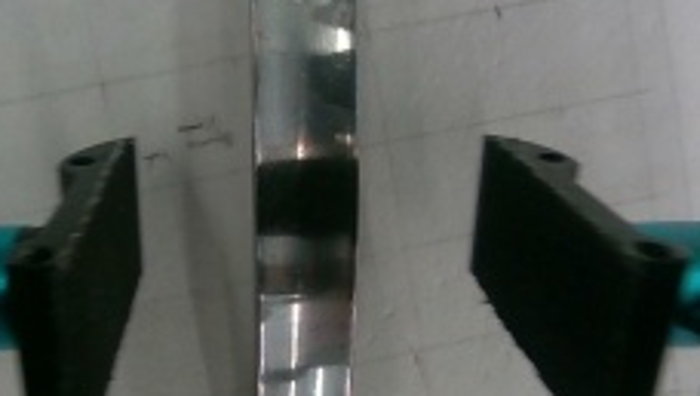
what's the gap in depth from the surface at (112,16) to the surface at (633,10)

21 mm

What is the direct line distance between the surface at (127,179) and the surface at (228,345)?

42 mm

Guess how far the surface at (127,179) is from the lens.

89 mm

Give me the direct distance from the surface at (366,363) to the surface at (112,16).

76 mm

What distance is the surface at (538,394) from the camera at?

133 mm

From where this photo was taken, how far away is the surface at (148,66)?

108 mm

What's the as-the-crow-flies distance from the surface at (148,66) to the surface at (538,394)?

93 mm

